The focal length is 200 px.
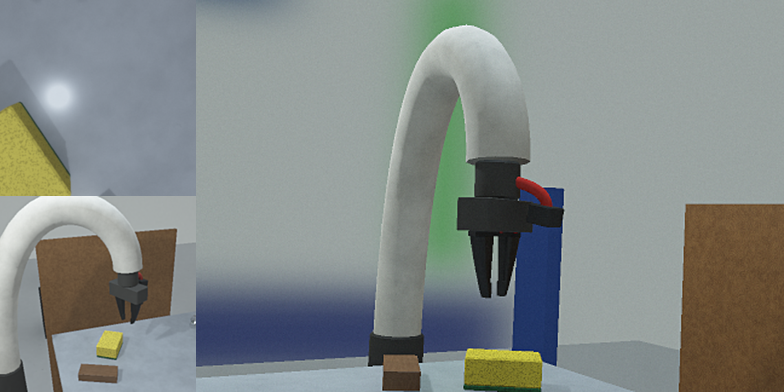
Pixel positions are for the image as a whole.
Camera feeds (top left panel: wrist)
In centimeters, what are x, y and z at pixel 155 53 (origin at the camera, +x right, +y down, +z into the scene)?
(5.4, -4.2, 21.4)

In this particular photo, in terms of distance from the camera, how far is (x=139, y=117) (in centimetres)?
21.7

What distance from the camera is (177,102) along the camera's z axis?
222mm

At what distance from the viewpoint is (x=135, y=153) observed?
220mm

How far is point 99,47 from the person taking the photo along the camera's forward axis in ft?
0.674

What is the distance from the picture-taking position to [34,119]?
0.201 metres

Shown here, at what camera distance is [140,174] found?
22.2cm

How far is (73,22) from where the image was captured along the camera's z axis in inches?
7.88

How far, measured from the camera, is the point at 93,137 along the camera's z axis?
211 mm

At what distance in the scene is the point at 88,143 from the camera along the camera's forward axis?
0.211 m
